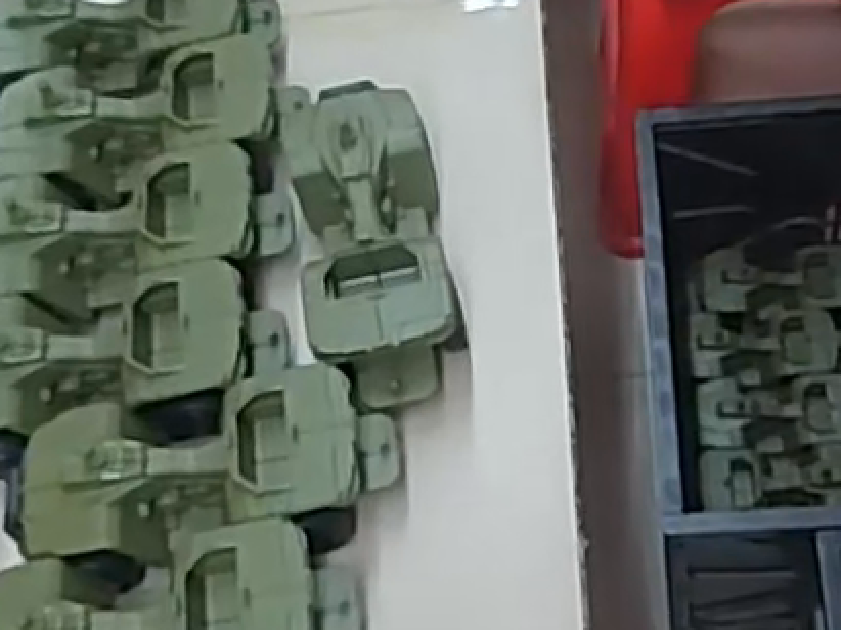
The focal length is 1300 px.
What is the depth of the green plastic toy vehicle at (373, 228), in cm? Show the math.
Edges: (354, 83), (396, 413)
Actual span: about 19.0 cm
Span in pixels = sqrt((396 - 354)^2 + (413 - 83)^2) = 333 px
Distance from the camera = focal length * actual span / span in pixels = 1300 * 19.0 / 333 = 74.2 cm
